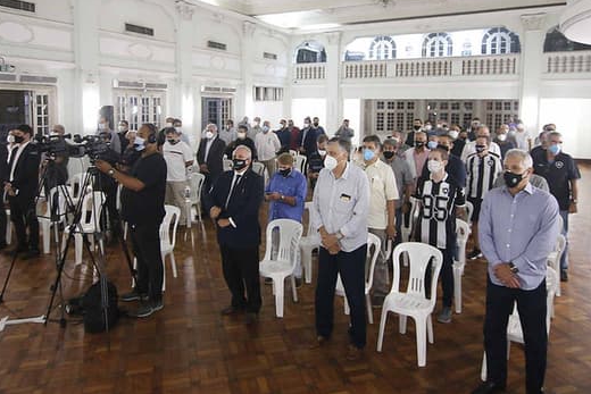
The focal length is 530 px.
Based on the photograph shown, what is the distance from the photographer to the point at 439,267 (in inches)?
152

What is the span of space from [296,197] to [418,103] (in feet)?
43.5

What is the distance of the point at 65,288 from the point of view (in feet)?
17.0

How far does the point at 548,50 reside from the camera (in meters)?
15.2

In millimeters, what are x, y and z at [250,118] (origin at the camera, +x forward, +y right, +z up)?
(16014, -1363, 2372)

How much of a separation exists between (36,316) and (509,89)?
14298 mm

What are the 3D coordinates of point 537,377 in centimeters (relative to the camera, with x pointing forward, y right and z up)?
(306, 138, -104)

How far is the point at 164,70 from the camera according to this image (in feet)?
41.7

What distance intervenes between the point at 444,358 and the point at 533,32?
13.5 m

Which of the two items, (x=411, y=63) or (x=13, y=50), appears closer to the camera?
(x=13, y=50)

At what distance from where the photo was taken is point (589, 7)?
4.15 meters

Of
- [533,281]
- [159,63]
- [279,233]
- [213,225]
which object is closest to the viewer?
[533,281]

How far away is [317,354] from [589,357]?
1.95 metres

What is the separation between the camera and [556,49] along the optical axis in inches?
600

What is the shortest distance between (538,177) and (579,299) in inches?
50.7

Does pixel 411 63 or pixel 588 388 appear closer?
pixel 588 388

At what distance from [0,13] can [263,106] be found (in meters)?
8.85

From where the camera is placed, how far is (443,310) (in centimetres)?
449

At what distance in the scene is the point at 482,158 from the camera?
20.7 ft

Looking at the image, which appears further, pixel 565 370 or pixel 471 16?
pixel 471 16

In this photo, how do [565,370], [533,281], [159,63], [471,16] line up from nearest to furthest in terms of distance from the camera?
[533,281]
[565,370]
[159,63]
[471,16]

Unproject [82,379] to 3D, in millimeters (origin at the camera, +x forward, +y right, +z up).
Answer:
(3445, -1406, -1207)

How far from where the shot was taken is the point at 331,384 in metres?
3.44
